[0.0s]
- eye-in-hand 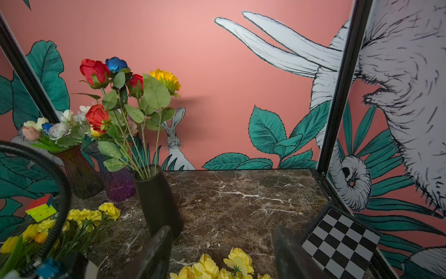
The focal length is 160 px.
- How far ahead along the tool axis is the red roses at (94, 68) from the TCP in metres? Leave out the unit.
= 0.329
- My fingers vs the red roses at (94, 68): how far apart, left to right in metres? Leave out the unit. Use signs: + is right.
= -0.296
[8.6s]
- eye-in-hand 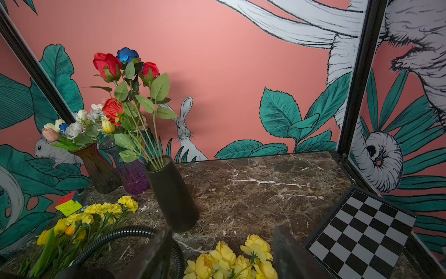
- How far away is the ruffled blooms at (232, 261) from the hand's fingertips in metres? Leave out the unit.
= 0.301
